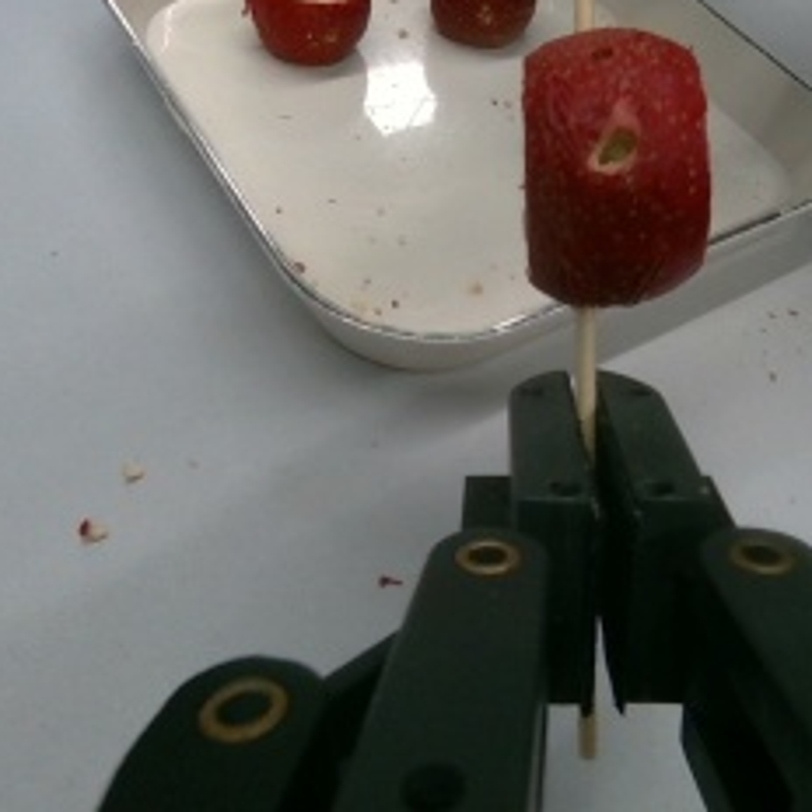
The red fruit slice located at [617, 187] appears at a camera distance of 0.075 m.
The red fruit slice located at [617, 187] is approximately 0.018 m in width.
The 3D distance between the red fruit slice located at [617, 187] and the tray located at [358, 152] comes to 0.115 m.
